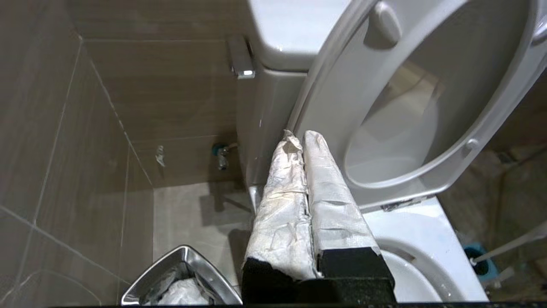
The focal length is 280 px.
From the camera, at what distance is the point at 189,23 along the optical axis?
52.3 centimetres

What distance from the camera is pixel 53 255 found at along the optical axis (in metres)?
0.344

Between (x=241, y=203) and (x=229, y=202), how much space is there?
0.044 metres

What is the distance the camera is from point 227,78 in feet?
2.162

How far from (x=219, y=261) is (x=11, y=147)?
69.8 centimetres

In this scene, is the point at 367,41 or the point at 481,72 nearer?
the point at 367,41

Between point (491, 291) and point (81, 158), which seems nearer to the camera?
point (81, 158)

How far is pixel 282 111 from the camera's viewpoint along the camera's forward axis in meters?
0.371

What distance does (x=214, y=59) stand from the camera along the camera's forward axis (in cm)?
60.4

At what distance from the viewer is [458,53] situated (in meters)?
0.348

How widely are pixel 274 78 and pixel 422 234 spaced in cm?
45.9

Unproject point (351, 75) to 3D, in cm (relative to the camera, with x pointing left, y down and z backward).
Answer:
(-8.1, -8.7, -29.9)

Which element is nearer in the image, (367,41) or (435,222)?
(367,41)

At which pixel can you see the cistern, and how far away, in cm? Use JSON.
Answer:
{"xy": [294, 34], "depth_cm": 31.3}

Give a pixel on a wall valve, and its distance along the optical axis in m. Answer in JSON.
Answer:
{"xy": [221, 154], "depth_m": 0.844}

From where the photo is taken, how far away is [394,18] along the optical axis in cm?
25.3

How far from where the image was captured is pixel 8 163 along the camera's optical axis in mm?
281

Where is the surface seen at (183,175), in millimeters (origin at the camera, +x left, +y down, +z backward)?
(321, 65, -963)

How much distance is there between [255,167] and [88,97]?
13.18 inches
